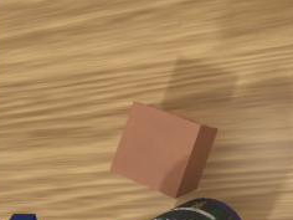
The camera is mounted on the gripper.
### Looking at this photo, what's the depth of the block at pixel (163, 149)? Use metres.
0.213 m

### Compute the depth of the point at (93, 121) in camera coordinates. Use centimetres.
28.7 cm

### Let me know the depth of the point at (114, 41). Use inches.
11.3 in

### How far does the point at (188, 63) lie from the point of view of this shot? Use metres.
0.260 m

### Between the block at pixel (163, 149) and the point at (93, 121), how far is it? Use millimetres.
90 mm

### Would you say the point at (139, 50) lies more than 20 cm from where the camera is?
Yes

